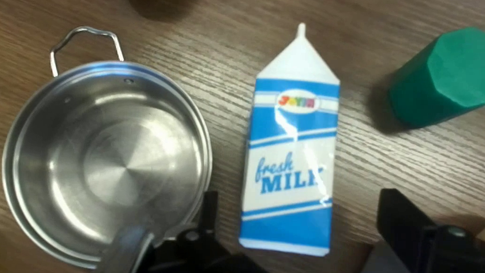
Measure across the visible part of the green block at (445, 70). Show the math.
True size ≈ 3.8 cm
Opposite edges: (434, 40), (462, 114)
Size in the image = sqrt((462 - 434)^2 + (114 - 40)^2) = 79 px
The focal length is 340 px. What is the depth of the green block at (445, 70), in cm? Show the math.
Distance = focal length * true size / size in the image = 340 * 3.8 / 79 = 16.4 cm
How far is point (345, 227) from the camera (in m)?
0.20
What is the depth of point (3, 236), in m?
0.19
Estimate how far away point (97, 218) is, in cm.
18.4
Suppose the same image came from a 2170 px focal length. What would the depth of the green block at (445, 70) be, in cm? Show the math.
Distance = focal length * true size / size in the image = 2170 * 3.8 / 79 = 104.4 cm
